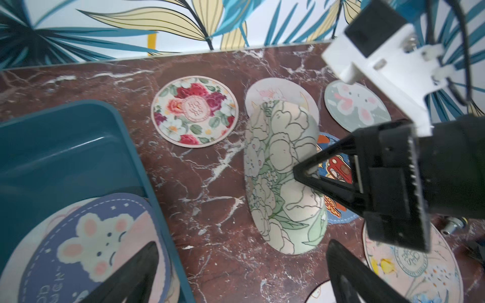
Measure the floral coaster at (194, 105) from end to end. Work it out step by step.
Real span ≈ 17.9 cm
Edge pixels: (151, 111), (238, 111)
Span in the image = 238 − 151 = 87 px
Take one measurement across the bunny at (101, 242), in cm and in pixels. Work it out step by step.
Real span ≈ 6.5 cm
Edge pixels: (76, 227), (116, 251)
Span in the image = √((116 − 76)² + (251 − 227)²) = 47 px
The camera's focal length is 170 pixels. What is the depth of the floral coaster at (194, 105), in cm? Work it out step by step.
Distance = focal length × real span ÷ span in the image = 170 × 17.9 ÷ 87 = 35.0 cm
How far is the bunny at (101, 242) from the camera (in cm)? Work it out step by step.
Distance = focal length × real span ÷ span in the image = 170 × 6.5 ÷ 47 = 23.5 cm
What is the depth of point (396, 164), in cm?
9.2
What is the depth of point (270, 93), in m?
0.418
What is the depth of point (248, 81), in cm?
42.6
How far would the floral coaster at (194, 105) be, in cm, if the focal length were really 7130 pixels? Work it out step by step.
Distance = focal length × real span ÷ span in the image = 7130 × 17.9 ÷ 87 = 1467.0 cm
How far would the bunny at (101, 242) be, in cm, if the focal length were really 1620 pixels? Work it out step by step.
Distance = focal length × real span ÷ span in the image = 1620 × 6.5 ÷ 47 = 224.0 cm
